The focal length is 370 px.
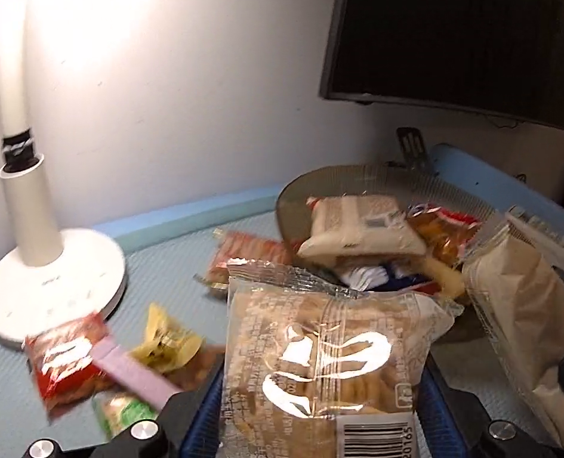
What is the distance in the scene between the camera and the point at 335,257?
283mm

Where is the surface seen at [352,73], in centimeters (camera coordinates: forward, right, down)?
(37.5, 7.3, -17.2)

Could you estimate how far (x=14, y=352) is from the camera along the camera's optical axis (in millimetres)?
238

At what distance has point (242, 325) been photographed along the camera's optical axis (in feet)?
0.333

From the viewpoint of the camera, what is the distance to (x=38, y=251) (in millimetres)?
298

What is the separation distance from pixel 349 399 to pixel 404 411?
0.048ft

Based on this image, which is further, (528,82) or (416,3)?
(528,82)

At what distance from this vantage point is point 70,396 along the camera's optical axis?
0.208 metres

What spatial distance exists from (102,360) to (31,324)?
0.100m

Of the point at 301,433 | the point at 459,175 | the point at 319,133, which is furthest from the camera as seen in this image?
the point at 459,175

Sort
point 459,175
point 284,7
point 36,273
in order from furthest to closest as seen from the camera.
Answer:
point 459,175 > point 284,7 > point 36,273

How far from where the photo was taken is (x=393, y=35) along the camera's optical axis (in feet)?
1.213

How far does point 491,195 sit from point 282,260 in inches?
16.48

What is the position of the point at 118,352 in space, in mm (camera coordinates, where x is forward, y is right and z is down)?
(221, -112, 80)

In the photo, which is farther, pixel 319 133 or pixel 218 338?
pixel 319 133

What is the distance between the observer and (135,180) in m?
0.416

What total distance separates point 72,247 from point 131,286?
3.29 inches

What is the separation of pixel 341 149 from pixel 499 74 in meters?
0.315

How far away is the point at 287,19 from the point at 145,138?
0.738ft

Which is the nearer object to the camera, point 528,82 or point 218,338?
point 218,338

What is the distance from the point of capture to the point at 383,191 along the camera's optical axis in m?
0.442

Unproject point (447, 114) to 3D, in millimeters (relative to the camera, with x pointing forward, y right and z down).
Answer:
(671, 329, -241)

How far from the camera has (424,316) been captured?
3.85 inches
